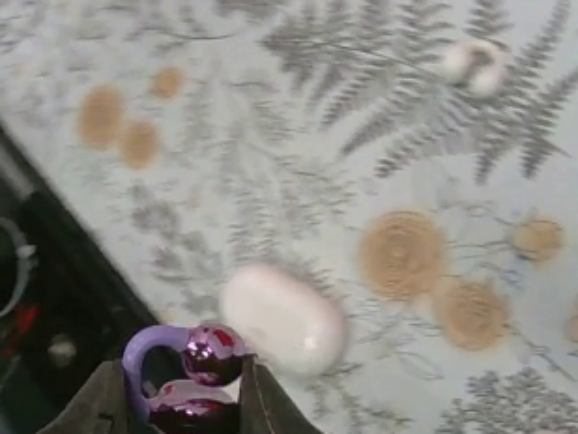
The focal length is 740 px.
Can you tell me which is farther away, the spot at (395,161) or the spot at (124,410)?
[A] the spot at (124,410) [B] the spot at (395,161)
B

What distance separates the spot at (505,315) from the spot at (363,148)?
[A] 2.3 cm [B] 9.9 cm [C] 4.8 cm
B

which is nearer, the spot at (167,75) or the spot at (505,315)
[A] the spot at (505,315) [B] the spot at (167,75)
A

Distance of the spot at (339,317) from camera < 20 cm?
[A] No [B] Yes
A

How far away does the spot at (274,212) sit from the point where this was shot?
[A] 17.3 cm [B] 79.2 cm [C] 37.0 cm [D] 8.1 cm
C

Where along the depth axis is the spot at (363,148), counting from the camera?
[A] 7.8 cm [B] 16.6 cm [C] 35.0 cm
C

